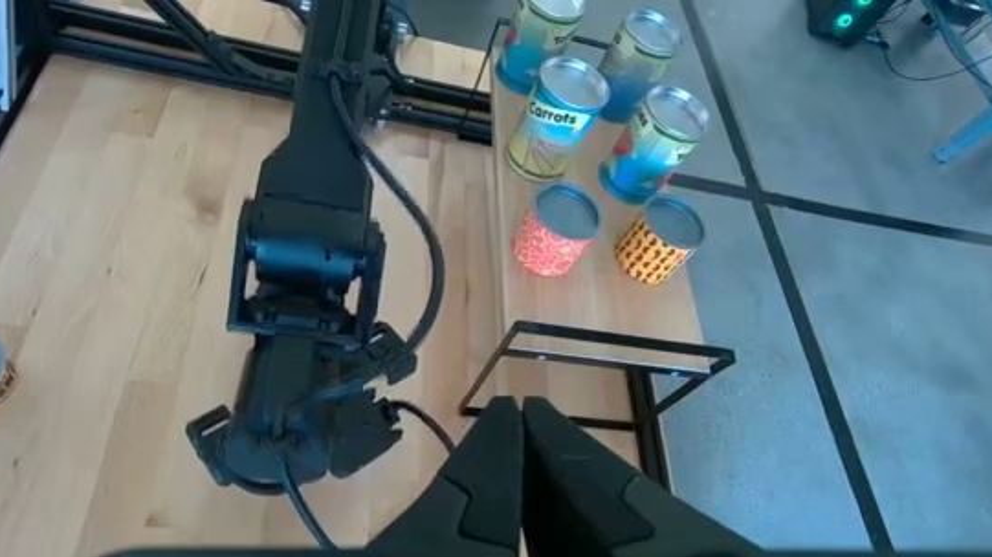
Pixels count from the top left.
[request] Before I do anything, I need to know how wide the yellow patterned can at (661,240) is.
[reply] 5.6 centimetres
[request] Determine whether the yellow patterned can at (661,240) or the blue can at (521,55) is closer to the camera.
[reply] The yellow patterned can
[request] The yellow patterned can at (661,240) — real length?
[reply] 8.4 centimetres
